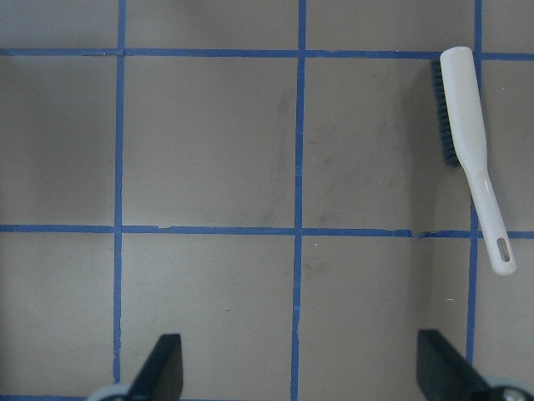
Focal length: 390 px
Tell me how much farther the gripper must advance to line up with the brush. 320 mm.
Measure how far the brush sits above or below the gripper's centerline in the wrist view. 111 mm up.
